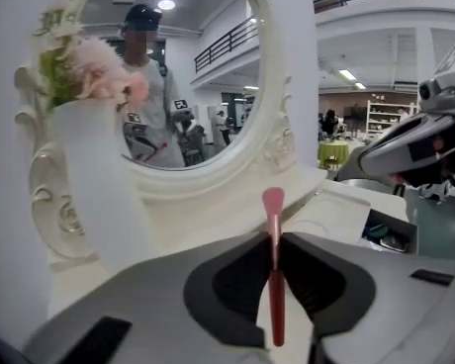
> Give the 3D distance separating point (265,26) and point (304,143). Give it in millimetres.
449 millimetres
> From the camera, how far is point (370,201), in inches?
14.0 inches
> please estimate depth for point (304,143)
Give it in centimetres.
53.6 centimetres
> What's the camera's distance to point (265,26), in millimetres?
279 millimetres
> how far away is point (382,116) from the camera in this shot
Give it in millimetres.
2610 millimetres
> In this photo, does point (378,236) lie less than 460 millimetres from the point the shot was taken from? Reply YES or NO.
YES
